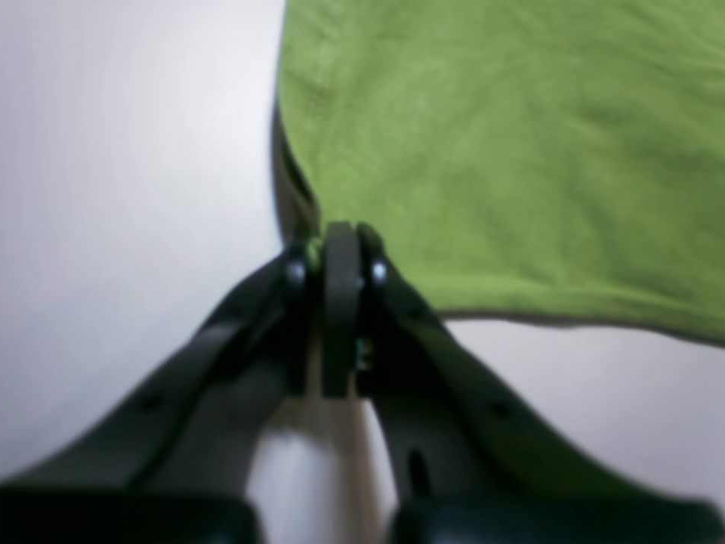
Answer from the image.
As for point (507, 143) and point (147, 157), the farther away is point (507, 143).
Between point (332, 108) and point (639, 387), the nearer to the camera turns out to be point (332, 108).
The nearer to the camera, of point (391, 131) and point (485, 411), is point (485, 411).
Measured in 3D, the distance from point (485, 411) to point (78, 133) is 14 centimetres.
